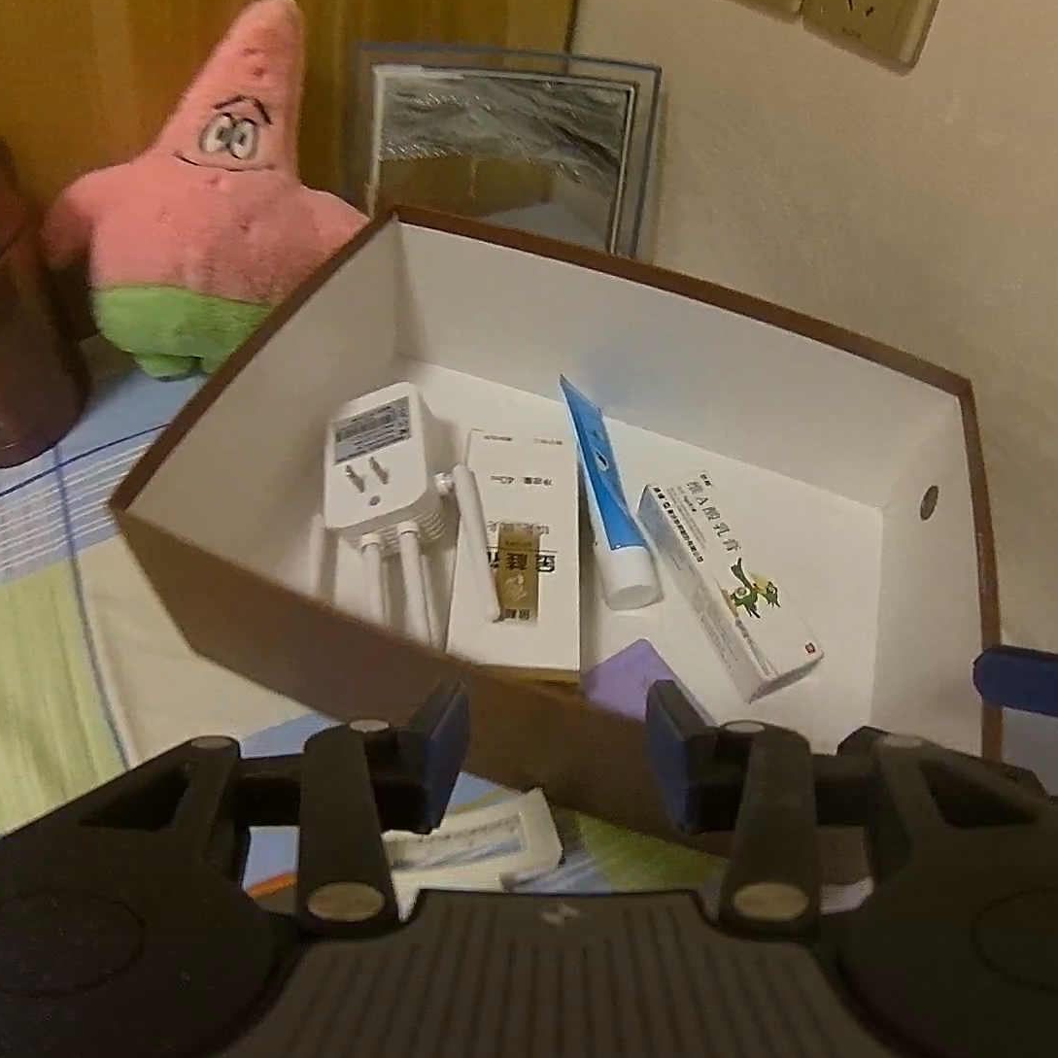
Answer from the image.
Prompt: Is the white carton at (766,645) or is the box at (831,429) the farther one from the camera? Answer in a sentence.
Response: That's the box.

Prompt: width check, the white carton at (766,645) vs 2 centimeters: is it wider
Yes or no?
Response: Yes.

